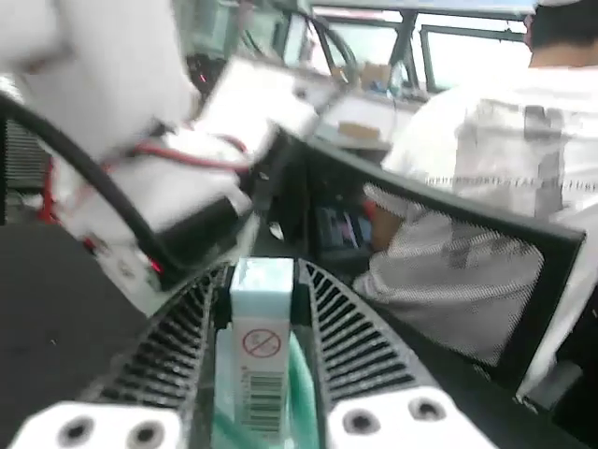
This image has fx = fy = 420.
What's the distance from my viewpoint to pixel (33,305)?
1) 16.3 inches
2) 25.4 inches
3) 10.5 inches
1) 16.3 inches
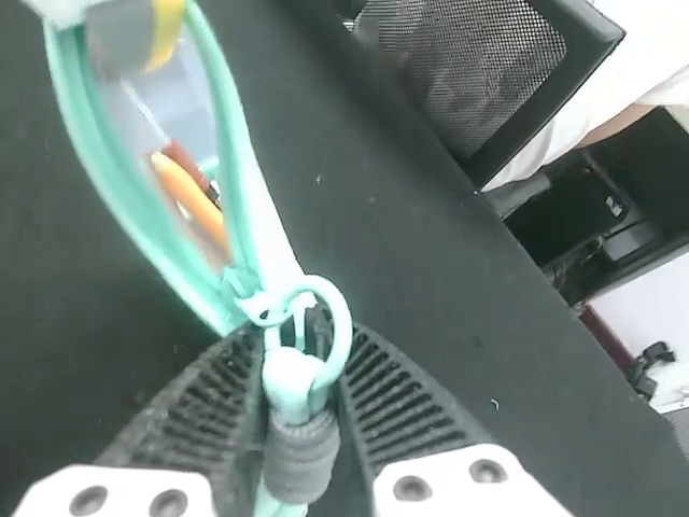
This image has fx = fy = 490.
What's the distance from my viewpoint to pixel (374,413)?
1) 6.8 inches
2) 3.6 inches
2) 3.6 inches
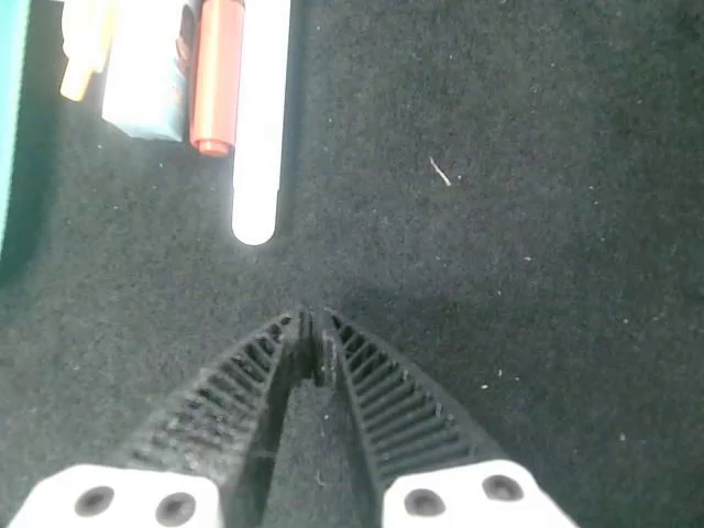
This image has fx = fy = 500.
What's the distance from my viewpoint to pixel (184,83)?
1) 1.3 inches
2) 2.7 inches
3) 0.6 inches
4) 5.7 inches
4) 5.7 inches
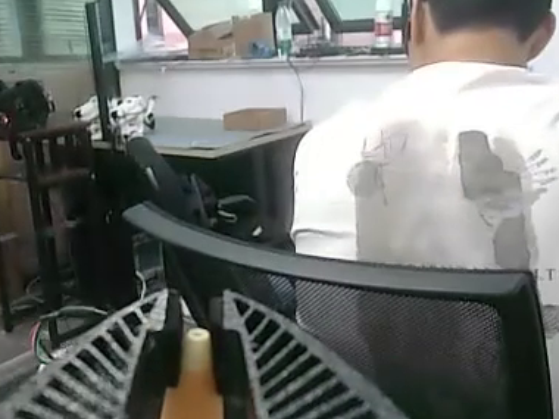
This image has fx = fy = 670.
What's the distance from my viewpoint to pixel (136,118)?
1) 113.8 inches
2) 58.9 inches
2) 58.9 inches
